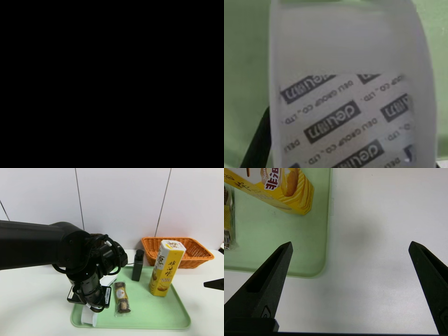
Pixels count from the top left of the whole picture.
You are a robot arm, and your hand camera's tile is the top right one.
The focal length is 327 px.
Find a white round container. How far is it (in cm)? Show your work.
Location: (351, 141)
Edges: (272, 143), (436, 138)
Apparent size = √((436 - 272)² + (143 - 138)²) = 164 px
True size ≈ 3.8 cm
Distance = focal length · true size / apparent size = 327 · 3.8 / 164 = 7.6 cm
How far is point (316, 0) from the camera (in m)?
0.148
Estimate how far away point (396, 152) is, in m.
0.074
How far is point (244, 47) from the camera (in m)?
0.159
